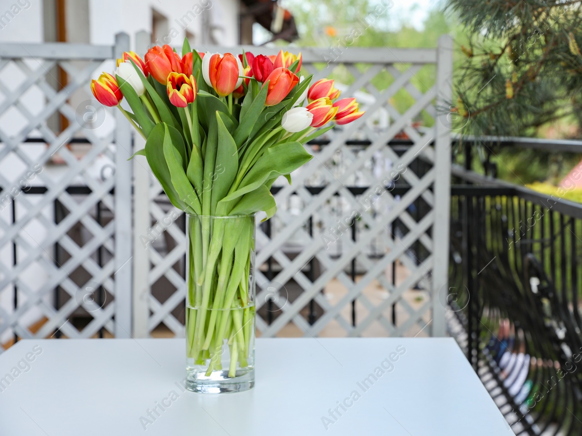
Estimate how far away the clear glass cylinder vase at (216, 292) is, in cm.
96.6
